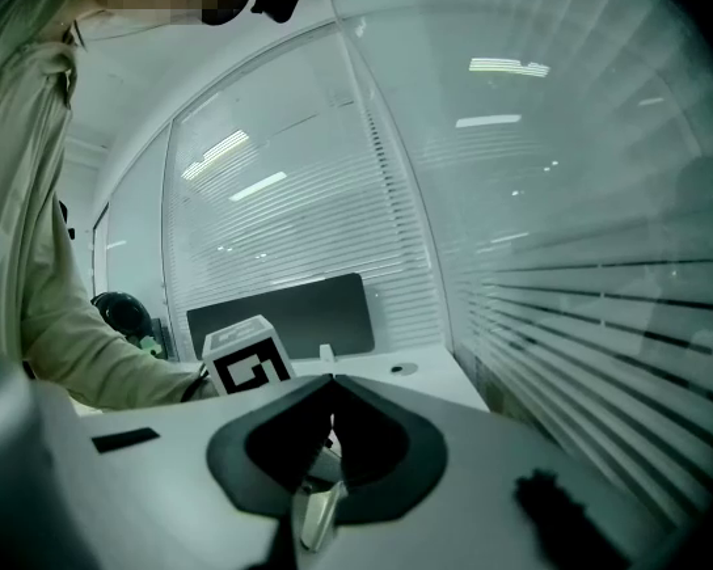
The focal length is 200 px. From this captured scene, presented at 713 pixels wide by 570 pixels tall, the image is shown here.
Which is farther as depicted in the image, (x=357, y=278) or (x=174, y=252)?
(x=174, y=252)

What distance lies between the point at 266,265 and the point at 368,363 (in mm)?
477

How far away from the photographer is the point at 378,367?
513 mm

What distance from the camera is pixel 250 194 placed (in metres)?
0.656

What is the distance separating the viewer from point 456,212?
0.468m

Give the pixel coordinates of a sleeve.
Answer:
[83,347]

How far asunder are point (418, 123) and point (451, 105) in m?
0.210

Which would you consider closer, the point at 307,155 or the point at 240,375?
the point at 240,375

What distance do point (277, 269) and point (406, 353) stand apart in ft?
1.660

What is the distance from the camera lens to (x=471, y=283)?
45.9 centimetres

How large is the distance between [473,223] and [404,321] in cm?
34.0

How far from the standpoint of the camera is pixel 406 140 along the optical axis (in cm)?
55.2

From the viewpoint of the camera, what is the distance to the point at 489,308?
36.9 centimetres

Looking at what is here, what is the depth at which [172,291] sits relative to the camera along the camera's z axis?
758 mm

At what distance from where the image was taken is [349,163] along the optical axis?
1.953 feet

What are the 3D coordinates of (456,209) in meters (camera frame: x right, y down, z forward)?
(0.257, -0.189, 0.461)

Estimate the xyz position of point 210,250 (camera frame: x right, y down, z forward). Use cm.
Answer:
(-61.9, -14.1, 70.2)

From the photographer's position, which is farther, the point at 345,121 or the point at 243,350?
the point at 345,121
